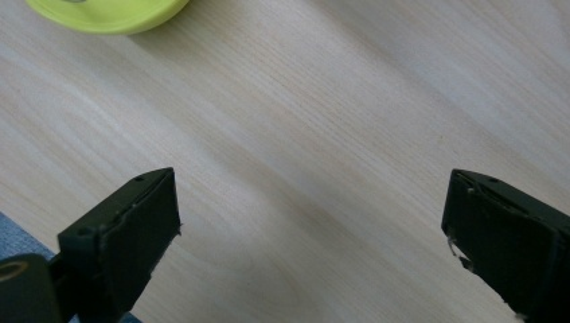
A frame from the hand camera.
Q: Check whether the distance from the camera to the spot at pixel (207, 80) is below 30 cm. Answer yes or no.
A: yes
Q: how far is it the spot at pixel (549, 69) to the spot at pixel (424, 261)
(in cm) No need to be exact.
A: I get 11 cm.
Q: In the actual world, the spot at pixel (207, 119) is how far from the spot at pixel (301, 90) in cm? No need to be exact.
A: About 5 cm apart.
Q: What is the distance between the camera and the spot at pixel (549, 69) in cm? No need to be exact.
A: Approximately 14 cm.
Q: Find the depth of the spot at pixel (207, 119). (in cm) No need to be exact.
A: It's 15 cm away.
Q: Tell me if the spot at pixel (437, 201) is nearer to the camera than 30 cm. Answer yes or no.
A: yes
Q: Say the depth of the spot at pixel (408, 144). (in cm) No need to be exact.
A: Estimated at 15 cm.
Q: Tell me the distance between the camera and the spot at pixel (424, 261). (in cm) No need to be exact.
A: Roughly 15 cm.
